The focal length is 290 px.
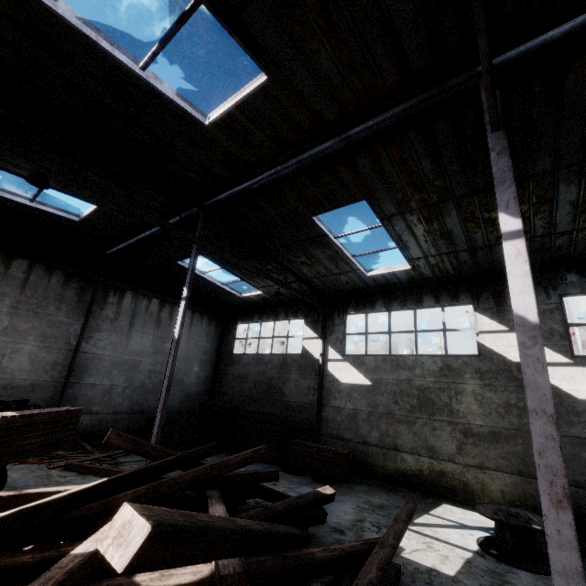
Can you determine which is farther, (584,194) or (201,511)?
(584,194)

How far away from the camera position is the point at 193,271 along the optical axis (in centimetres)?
909

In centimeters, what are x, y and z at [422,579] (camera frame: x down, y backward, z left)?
(526, -539, -238)

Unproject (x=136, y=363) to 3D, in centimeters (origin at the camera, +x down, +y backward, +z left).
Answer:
(370, -1530, 815)

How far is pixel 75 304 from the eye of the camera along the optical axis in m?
13.5

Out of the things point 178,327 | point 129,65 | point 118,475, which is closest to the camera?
point 118,475

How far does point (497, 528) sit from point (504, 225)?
23.5ft

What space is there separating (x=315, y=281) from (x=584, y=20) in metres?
10.9

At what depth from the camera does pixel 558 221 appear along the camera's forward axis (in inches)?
322

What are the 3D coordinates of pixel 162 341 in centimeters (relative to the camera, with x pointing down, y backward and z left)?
(271, -1653, 736)

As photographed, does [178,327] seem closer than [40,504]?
No

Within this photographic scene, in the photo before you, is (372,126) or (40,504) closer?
(40,504)

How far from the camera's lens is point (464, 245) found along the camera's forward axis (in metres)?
9.83

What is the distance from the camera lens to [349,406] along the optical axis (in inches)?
513

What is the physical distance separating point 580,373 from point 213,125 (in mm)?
12471

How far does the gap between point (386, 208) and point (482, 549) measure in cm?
874

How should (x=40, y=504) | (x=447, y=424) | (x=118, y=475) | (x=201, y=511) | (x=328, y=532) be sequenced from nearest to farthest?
(x=40, y=504) < (x=118, y=475) < (x=201, y=511) < (x=328, y=532) < (x=447, y=424)

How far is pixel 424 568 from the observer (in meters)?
5.75

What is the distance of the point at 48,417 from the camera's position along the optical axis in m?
7.00

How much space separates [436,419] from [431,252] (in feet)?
20.3

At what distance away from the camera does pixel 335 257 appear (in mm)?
11805

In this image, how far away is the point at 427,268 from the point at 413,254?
1.25 meters

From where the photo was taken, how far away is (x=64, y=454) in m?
10.6
